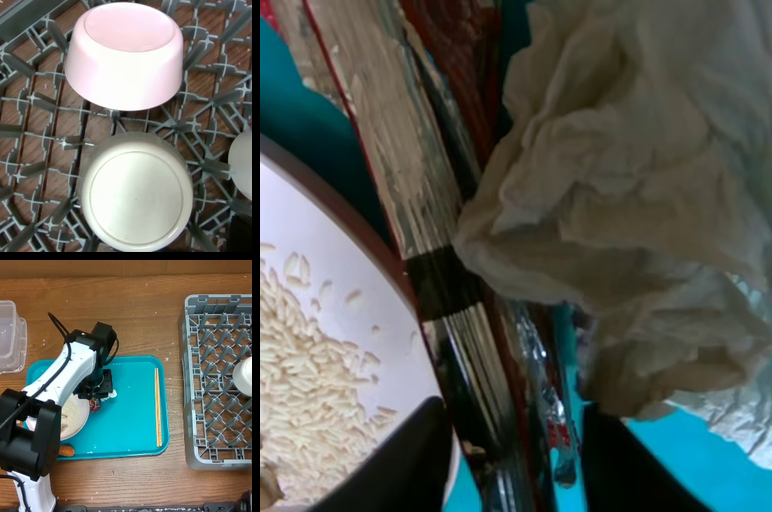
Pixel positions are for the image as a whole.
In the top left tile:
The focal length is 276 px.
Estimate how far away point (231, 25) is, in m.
0.29
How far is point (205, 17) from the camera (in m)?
0.32
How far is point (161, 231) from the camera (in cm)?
23.1
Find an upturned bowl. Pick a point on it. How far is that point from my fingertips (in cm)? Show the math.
Where the fingertips would meet: pixel (95, 227), depth ≈ 9.5 cm
Upturned bowl: pixel (123, 55), depth ≈ 21.8 cm
Forward = object depth − fingertip depth = 21.8 − 9.5 = 12.3 cm
Right of the fingertips ≈ 2.2 cm
Down from the fingertips ≈ -9.1 cm
Distance = √(forward² + right² + down²) = √(12.3² + 2.2² + (-9.1)²) = 15.5 cm
